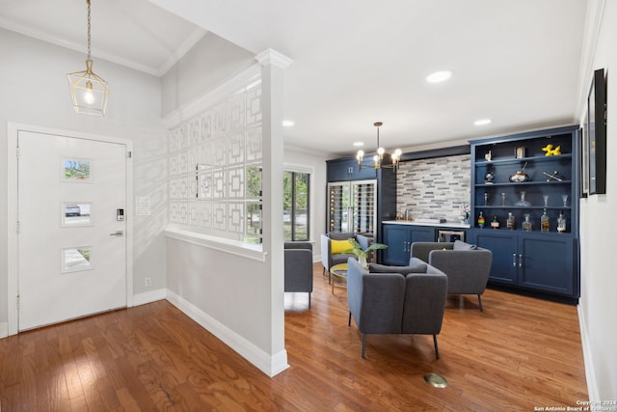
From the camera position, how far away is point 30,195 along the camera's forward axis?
2.78m

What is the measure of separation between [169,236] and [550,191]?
555 centimetres

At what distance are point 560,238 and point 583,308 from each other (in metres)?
1.31

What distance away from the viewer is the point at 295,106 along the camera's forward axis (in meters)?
3.41

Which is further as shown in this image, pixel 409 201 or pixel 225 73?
pixel 409 201

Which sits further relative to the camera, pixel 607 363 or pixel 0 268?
pixel 0 268

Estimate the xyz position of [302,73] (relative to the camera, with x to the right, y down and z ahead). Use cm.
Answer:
(-6, -120, 253)

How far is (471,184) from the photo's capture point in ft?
15.1

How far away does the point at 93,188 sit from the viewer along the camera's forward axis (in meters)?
3.15

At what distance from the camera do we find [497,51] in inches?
83.4

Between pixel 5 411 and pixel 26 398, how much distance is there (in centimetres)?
13

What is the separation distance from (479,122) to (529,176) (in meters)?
1.35

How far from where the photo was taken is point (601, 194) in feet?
4.94

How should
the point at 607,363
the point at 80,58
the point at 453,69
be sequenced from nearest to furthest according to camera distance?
the point at 607,363 → the point at 453,69 → the point at 80,58

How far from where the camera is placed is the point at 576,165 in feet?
12.0

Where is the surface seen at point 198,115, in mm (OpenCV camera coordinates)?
(-1268, -1041, 3186)

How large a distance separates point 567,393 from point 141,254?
4289 millimetres

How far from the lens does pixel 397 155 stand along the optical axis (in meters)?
3.94

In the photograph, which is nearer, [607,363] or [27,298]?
[607,363]

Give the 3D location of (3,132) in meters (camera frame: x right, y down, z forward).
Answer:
(-2.89, -0.69, 2.63)

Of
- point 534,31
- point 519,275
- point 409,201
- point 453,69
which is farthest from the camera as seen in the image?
point 409,201

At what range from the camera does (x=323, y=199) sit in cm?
649

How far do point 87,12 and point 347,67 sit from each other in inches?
94.3
